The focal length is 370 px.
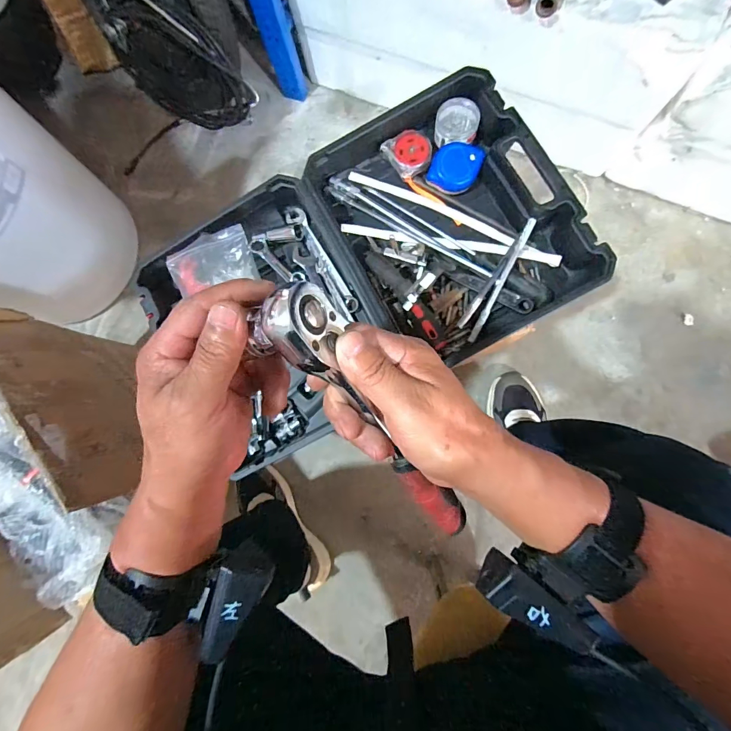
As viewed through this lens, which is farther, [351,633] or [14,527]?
[351,633]

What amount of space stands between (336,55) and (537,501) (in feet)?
2.947

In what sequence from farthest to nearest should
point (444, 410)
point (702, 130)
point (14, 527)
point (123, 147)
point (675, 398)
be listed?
point (123, 147), point (675, 398), point (702, 130), point (14, 527), point (444, 410)

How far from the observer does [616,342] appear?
73.1 cm

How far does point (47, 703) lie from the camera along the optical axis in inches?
8.43

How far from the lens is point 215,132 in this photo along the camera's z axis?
85.4 cm

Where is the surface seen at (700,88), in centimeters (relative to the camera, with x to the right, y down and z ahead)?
(51.4, -42.6, 57.3)

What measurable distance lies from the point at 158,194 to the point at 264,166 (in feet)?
0.803

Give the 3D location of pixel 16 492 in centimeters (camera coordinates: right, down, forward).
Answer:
(-43.7, 15.8, 45.9)

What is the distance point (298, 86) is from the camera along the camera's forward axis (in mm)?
810

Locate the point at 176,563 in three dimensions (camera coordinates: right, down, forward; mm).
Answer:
(-114, 120, 224)

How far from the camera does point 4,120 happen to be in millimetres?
585

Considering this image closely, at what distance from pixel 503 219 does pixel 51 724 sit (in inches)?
24.99

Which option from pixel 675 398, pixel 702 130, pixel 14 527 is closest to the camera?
pixel 14 527

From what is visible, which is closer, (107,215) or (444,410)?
(444,410)

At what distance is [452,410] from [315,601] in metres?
0.689

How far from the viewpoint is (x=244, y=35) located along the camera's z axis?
799 mm

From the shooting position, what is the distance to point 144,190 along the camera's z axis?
0.817 m

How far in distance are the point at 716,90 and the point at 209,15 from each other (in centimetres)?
83.5

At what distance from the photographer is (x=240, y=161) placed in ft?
2.783

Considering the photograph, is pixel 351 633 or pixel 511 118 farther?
pixel 351 633

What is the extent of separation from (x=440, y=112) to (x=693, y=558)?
0.560m

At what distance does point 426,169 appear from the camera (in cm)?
52.8
